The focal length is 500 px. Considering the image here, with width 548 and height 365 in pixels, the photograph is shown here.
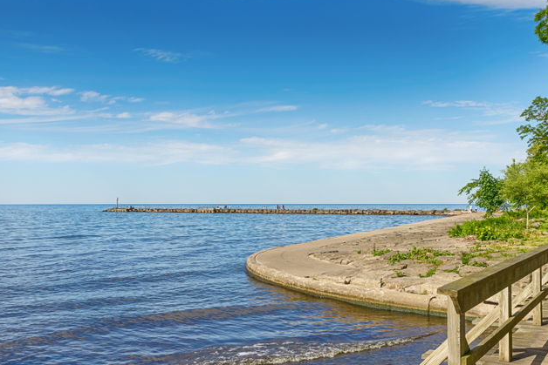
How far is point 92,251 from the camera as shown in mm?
34571

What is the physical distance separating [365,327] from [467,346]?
27.2ft

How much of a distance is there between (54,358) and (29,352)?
0.91 m

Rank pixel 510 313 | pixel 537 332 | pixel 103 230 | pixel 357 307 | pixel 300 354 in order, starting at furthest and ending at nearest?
pixel 103 230 → pixel 357 307 → pixel 300 354 → pixel 537 332 → pixel 510 313

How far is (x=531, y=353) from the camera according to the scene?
6.34 metres

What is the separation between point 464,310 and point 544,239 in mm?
20378

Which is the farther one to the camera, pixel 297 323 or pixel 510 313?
pixel 297 323

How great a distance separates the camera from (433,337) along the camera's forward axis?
1102 centimetres

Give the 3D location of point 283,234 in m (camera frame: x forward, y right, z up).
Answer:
(48.23, 0.99, -5.01)

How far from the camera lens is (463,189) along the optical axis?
138ft

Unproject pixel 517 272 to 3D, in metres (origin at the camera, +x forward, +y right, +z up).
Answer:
(5.60, 2.82, -1.04)

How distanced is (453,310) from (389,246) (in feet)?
65.0

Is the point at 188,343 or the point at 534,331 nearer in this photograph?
the point at 534,331

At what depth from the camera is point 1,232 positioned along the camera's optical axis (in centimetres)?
5743

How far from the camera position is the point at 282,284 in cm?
1854

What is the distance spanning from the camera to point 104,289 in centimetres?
1959

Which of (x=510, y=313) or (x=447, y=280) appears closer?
(x=510, y=313)

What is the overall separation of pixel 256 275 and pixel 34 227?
55.4m

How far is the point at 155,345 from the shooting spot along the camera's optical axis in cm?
1173

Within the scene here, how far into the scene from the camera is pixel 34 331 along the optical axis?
1338 cm

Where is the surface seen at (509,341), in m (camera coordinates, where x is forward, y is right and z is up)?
(6.00, 2.92, -1.97)

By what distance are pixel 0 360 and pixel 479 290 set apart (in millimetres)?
10263

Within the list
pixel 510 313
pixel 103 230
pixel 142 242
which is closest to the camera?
pixel 510 313
